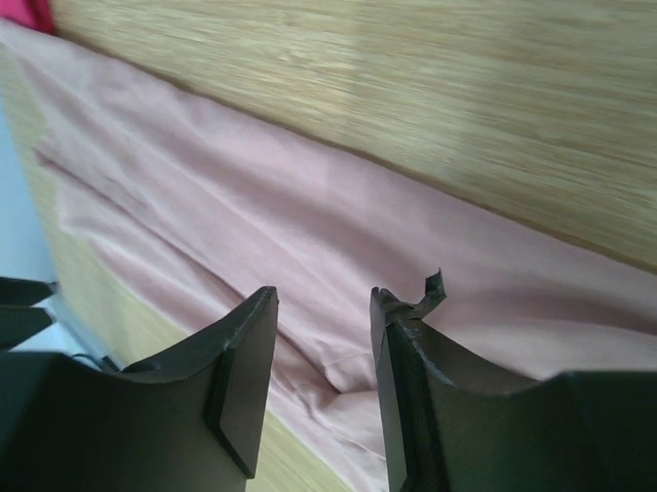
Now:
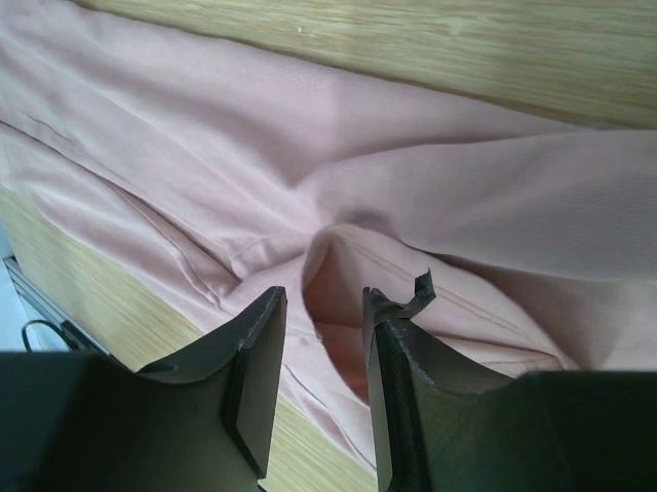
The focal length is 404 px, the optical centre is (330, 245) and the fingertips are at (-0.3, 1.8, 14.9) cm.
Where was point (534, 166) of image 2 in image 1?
out of view
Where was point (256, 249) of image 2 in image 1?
[357, 361]
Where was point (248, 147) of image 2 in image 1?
[359, 261]
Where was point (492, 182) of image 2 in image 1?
out of view
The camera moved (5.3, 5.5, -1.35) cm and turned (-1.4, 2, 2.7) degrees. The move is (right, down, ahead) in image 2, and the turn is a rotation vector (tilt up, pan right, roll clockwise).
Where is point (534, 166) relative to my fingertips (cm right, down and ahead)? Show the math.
Same point in image 1: out of view, so can't triangulate
Estimated depth ≈ 13.1 cm
Right of the camera = (x − centre x) × depth / focal length = (534 − 330) × 13.1 / 404 = 6.6 cm
Down from the camera = (y − centre y) × depth / focal length = (166 − 245) × 13.1 / 404 = -2.6 cm
Offset = (right, down, depth) − fingertips = (6.6, -2.6, 13.1) − (-0.3, 1.8, 14.9) = (6.9, -4.4, -1.8) cm
Between the fingers? no
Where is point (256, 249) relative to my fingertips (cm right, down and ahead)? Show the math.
Same point in image 1: (357, 361)
Lens distortion: small
Without the rotation = (357, 361) rotated by (1.4, -2, -2.7) degrees = (348, 349)
Parallax in y = 349 − 249 = 100 px
Pixels from centre = 349 − 245 = 104 px
Depth = (focal length × move down − pixels from centre × move ahead) / parallax = (404 × 5.5 − 104 × (-1.35)) / 100 = (2222 − (-140.4)) / 100 = 2362.4 / 100 = 23.6 cm
Right of the camera = (x − centre x) × depth / focal length = (256 − 330) × 23.6 / 404 = -4.3 cm
Down from the camera = (y − centre y) × depth / focal length = (249 − 245) × 23.6 / 404 = 0.2 cm
Offset = (right, down, depth) − fingertips = (-4.3, 0.2, 23.6) − (-0.3, 1.8, 14.9) = (-4.0, -1.6, 8.7) cm
Between the fingers? no
